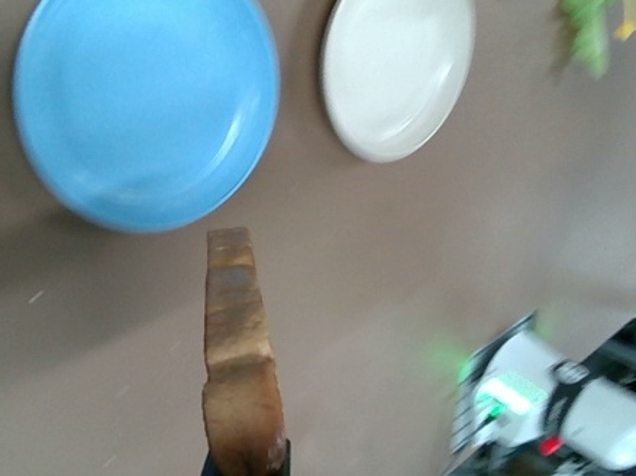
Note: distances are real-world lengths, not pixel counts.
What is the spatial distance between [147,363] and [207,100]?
24.3 centimetres

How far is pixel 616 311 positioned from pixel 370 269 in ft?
3.168

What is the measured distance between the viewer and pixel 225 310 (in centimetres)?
16.2

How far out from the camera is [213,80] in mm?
442

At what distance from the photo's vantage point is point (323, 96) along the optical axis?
516 mm

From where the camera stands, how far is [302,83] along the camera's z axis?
514mm

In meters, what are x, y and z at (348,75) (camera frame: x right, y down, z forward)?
(0.028, -0.153, 0.538)

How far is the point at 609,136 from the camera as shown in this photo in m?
0.994

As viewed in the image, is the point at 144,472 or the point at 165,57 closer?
the point at 165,57

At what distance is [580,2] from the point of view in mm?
747

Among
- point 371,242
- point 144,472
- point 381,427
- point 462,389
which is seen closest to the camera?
point 144,472

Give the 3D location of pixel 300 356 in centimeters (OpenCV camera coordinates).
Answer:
(-2.0, 13.7, 64.5)

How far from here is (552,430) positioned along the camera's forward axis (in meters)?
0.913

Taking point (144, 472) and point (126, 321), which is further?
point (144, 472)

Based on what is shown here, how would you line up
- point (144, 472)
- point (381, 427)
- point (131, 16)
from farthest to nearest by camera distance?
1. point (381, 427)
2. point (144, 472)
3. point (131, 16)

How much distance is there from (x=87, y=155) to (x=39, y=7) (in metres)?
0.100

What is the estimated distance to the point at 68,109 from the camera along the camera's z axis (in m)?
0.379

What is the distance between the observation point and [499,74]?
0.714 meters

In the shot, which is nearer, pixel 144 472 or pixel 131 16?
pixel 131 16

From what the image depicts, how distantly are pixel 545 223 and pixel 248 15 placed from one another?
0.683m

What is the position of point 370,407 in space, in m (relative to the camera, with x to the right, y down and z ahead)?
(0.073, 0.238, 0.786)

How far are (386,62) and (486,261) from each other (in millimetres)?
404

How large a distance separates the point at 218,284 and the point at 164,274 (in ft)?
1.056
